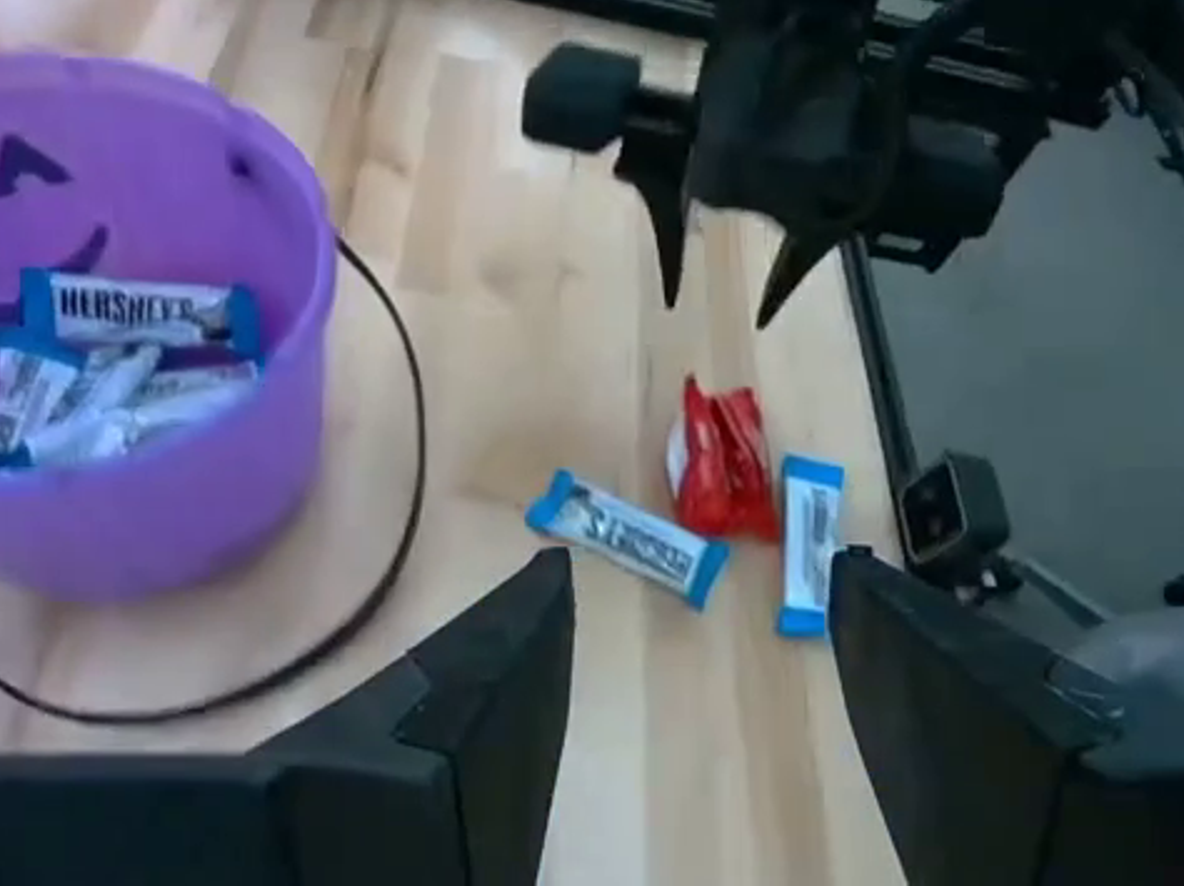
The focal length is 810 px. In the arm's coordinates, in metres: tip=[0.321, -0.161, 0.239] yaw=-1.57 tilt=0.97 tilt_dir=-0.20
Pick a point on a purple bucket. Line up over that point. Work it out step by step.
Purple bucket: pixel (11, 160)
Spot straight below the gripper: (486, 846)
Gap right in the picture ≈ -0.212 m
Gap up in the picture ≈ 0.215 m
Picture right, in the arm's axes = (cos(yaw), sin(yaw)) = (cos(-1.57), sin(-1.57)) = (0.001, -1.000)
Picture up, in the arm's axes = (-sin(yaw), cos(yaw)) = (1.000, 0.001)
Move = gap right × picture right + gap up × picture up = -0.212 × (0.001, -1.000) + 0.215 × (1.000, 0.001) = (0.215, 0.212) m
Goal = tip + move = (0.321, -0.161) + (0.215, 0.212) = (0.536, 0.051) m
Length of the move = √(0.215² + 0.212²) = 0.302 m
Lined up before the move (within 0.02 m)? 0.302 ≥ 0.02, so no
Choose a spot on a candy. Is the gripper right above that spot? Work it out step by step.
Candy: pixel (583, 515)
Spot straight below the gripper: (486, 846)
Gap right in the picture ≈ 0.030 m
Gap up in the picture ≈ 0.140 m
Picture right, in the arm's axes = (cos(yaw), sin(yaw)) = (cos(-1.57), sin(-1.57)) = (0.001, -1.000)
Picture up, in the arm's axes = (-sin(yaw), cos(yaw)) = (1.000, 0.001)
Move = gap right × picture right + gap up × picture up = 0.030 × (0.001, -1.000) + 0.140 × (1.000, 0.001) = (0.140, -0.030) m
Goal = tip + move = (0.321, -0.161) + (0.140, -0.030) = (0.461, -0.191) m
Length of the move = √(0.140² + (-0.030)²) = 0.143 m
Lined up (within 0.02 m)? 0.143 ≥ 0.02, so no
